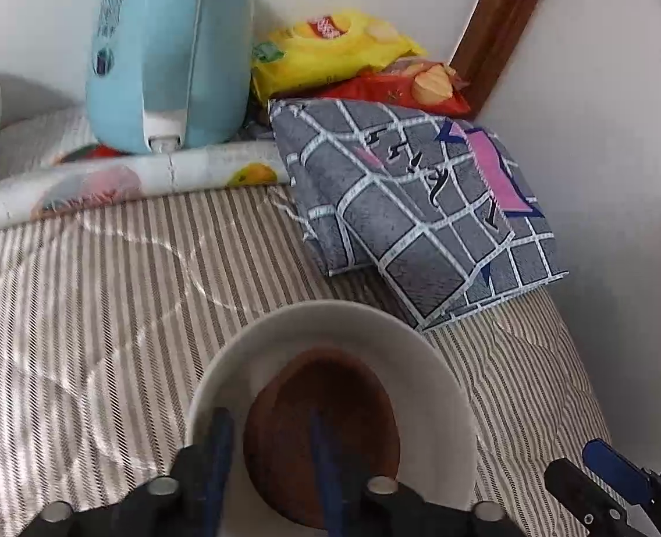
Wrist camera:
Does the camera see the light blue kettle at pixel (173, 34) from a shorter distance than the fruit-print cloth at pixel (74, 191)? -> yes
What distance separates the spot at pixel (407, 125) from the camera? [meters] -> The range from the camera to the spot at pixel (407, 125) is 0.272 meters.
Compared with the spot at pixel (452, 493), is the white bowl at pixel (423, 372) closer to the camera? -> no
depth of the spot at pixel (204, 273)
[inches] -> The distance between the lens and the spot at pixel (204, 273) is 8.4 inches.
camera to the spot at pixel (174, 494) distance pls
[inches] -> The camera sees the spot at pixel (174, 494) at a depth of 2.5 inches.
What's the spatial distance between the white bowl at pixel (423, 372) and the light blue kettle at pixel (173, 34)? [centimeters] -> Measured in 3D, the distance from the white bowl at pixel (423, 372) to the light blue kettle at pixel (173, 34) is 21.2 centimeters.
